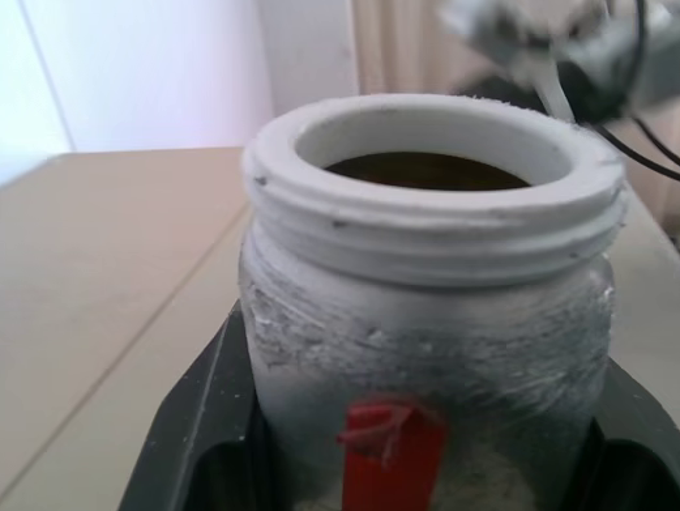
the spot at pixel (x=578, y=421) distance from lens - 6.0 centimeters
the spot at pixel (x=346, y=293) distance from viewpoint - 5.3 centimeters
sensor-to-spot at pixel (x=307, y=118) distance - 6.4 centimeters
